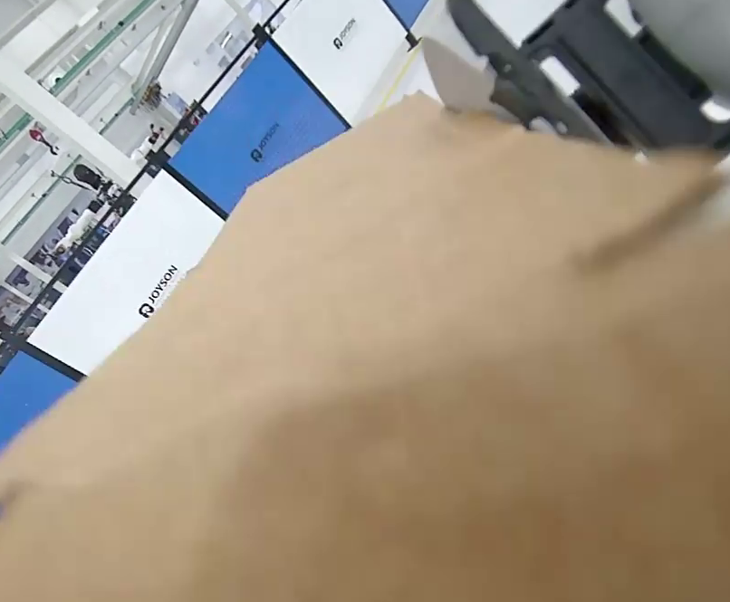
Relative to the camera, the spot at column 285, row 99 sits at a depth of 339 cm.
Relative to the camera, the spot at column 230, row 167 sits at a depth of 306 cm.
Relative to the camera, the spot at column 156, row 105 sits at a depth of 591 cm.
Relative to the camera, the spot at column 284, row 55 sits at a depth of 341 cm.
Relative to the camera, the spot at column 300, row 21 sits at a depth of 353 cm.
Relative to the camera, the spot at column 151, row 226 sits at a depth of 266 cm.
